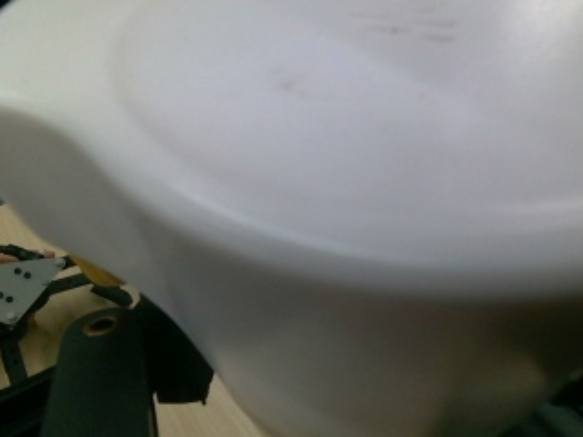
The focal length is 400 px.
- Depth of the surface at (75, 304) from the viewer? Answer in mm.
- About 406mm.
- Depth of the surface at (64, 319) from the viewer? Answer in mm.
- About 397mm.
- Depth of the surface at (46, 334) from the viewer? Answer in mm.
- About 388mm.
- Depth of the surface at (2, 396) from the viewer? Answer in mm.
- About 332mm.
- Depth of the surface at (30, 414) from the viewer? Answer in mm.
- About 337mm.
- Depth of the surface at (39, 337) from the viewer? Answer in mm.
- About 386mm.
